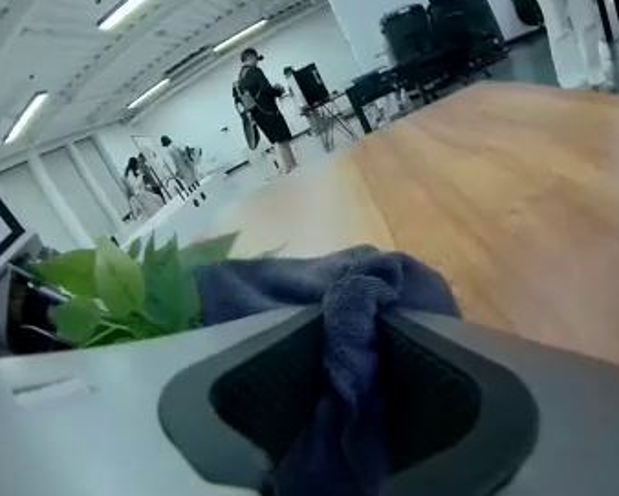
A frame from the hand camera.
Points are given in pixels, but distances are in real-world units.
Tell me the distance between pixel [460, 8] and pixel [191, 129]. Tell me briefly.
About 16.8 ft.
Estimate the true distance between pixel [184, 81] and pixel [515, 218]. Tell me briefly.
Around 19.6 ft, point to point.
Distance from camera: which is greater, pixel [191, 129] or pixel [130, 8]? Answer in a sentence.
My answer is pixel [191, 129].
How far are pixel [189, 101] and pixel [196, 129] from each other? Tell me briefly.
About 1.8 ft apart.
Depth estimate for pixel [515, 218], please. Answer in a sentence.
That's 0.8 ft.
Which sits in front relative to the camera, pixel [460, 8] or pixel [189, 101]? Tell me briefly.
Pixel [460, 8], I think.
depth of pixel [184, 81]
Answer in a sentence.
Its depth is about 15.1 ft.
